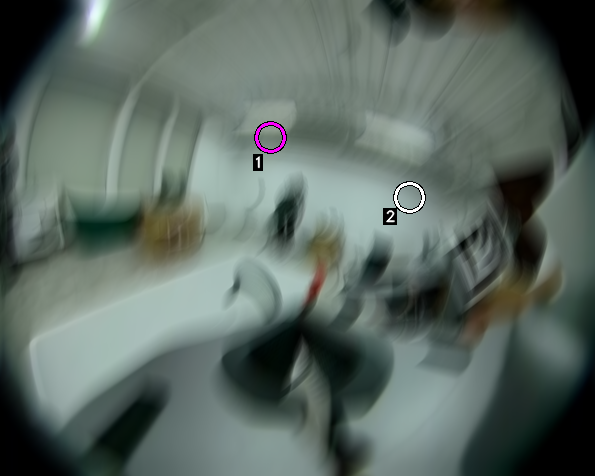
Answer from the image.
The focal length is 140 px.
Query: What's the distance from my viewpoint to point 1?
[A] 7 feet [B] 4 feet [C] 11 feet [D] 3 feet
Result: [C]
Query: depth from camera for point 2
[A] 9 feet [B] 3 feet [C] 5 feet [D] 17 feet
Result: [A]
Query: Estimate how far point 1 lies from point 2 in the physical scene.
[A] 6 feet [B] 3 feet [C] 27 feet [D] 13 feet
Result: [D]
